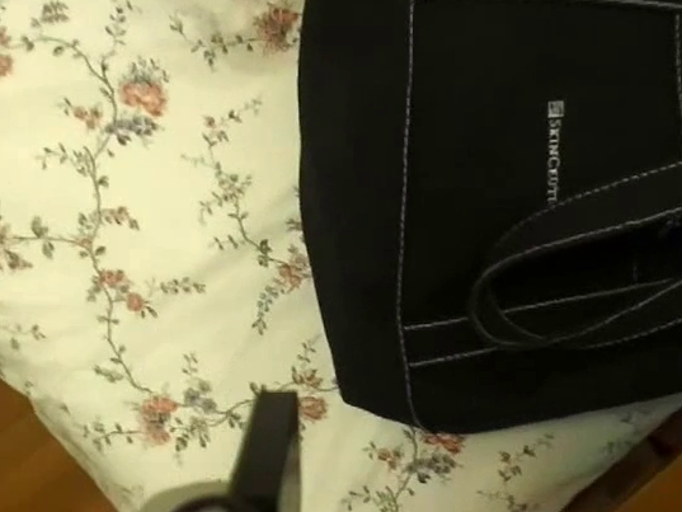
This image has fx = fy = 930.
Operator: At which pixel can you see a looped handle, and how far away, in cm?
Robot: (653, 189), 57 cm
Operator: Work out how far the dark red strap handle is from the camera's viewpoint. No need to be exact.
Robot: Not in view
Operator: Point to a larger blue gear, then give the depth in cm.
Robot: No larger blue gear visible
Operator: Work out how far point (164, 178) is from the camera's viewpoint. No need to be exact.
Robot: Approx. 72 cm
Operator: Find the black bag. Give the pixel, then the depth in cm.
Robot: (475, 173), 56 cm
